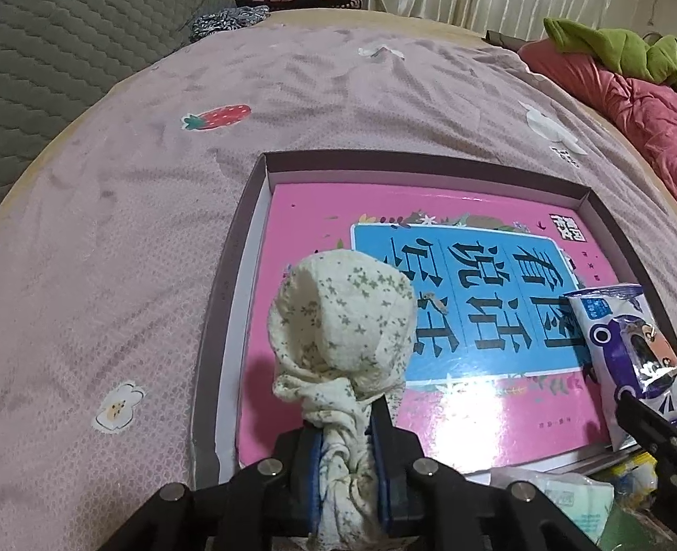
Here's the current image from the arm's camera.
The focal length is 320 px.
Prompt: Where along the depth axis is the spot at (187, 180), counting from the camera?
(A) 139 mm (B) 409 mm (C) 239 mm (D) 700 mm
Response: C

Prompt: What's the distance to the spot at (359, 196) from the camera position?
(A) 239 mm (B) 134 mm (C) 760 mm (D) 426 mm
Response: A

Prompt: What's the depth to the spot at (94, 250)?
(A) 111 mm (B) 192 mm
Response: B

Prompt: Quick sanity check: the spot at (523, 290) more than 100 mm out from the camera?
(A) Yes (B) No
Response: A

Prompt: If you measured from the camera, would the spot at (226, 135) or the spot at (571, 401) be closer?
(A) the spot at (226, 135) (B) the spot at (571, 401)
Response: B

